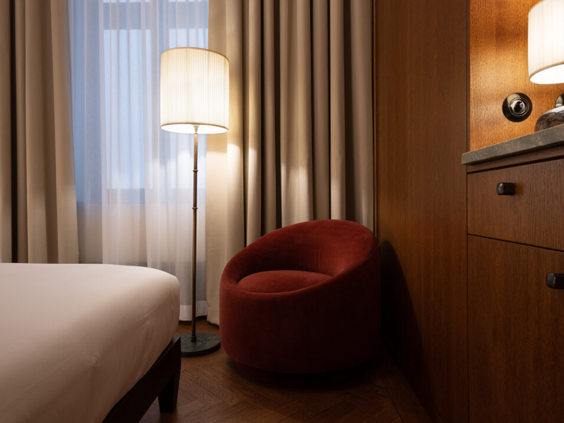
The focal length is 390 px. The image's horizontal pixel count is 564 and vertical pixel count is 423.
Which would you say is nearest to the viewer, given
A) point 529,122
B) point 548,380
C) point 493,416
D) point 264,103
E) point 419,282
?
point 548,380

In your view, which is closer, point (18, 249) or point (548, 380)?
point (548, 380)

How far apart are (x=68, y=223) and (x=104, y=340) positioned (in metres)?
2.01

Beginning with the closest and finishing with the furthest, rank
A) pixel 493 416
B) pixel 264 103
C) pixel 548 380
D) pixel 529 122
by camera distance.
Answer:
pixel 548 380 → pixel 493 416 → pixel 529 122 → pixel 264 103

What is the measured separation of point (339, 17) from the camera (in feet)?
7.76

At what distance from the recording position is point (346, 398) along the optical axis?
1556mm

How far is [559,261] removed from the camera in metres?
0.74

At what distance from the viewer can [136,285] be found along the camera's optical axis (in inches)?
44.4

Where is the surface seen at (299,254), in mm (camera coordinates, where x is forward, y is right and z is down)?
(2112, 97, 229)

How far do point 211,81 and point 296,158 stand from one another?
70 centimetres

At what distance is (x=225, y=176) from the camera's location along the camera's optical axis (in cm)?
251

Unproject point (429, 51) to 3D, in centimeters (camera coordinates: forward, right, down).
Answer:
(142, 54, -58)

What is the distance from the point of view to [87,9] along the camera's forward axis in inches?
101

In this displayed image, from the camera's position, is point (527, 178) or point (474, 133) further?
point (474, 133)

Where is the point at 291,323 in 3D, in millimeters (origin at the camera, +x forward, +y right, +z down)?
(1569, 36, 447)

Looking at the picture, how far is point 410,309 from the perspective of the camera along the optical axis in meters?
1.65

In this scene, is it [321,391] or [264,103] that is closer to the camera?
[321,391]

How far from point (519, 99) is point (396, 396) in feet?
3.84

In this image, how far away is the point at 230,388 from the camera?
1655mm

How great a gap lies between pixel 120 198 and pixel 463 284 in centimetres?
217

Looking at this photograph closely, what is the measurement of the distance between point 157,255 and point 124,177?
0.56 metres

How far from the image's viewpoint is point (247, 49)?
248 cm

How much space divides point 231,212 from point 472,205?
158 cm
